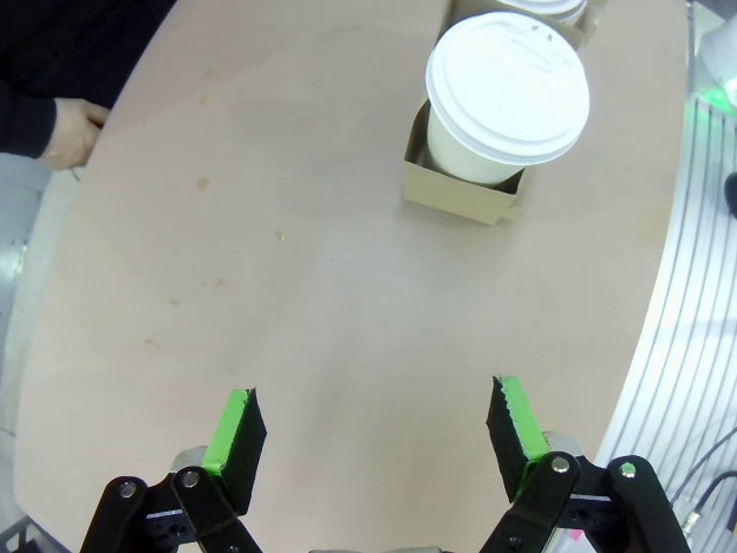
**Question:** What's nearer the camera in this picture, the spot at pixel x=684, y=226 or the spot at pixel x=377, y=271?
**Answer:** spot at pixel x=377, y=271

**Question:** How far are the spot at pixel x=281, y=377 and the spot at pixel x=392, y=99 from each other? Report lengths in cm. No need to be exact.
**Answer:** 27

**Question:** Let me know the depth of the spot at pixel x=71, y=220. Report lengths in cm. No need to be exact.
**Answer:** 40

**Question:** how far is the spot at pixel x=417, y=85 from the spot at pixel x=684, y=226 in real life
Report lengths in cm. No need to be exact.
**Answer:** 42

